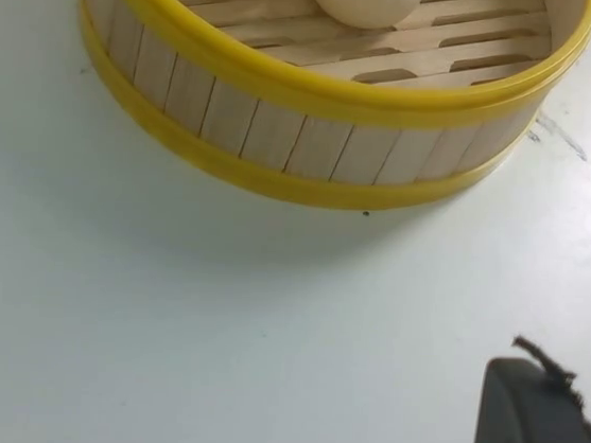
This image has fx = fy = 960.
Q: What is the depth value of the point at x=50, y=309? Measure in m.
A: 0.335 m
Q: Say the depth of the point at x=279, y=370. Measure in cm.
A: 34.8 cm
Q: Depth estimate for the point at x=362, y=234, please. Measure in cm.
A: 39.5 cm
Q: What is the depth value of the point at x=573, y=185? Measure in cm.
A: 44.6 cm
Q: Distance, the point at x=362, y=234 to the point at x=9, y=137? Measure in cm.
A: 14.8 cm
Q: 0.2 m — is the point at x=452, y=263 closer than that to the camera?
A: nope
